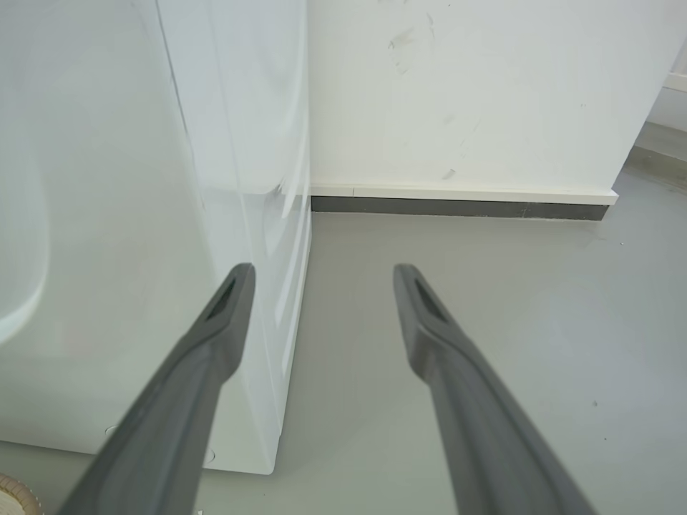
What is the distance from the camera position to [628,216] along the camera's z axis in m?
0.89

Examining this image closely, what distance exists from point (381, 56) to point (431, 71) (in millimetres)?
100

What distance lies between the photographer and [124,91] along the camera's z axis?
0.425 feet

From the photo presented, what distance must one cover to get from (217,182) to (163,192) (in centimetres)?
3.3

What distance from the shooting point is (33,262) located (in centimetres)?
21.1

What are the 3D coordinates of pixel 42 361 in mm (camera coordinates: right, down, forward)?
(-237, 82, 259)

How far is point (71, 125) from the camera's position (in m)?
0.14

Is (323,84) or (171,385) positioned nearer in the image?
(171,385)

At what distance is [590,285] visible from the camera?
70.8 centimetres

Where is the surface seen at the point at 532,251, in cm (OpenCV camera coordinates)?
(40.0, -1.4, 78.1)

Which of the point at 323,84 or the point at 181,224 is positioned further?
the point at 323,84

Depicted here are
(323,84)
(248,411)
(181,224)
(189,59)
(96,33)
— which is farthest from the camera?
(323,84)

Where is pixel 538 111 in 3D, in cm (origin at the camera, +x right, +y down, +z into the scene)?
(38.6, -28.9, 72.0)

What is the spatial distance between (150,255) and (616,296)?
0.80m

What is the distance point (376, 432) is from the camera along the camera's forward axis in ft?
1.56

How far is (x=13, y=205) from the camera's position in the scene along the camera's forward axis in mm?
187

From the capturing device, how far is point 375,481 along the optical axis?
1.401 feet

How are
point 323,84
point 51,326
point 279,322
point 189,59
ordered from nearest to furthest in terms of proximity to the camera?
point 189,59, point 51,326, point 279,322, point 323,84

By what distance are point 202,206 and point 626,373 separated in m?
0.67

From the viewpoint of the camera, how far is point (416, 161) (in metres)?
0.79

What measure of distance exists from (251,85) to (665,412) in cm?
67.2

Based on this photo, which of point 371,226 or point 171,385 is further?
point 371,226

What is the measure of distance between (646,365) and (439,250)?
1.264 ft
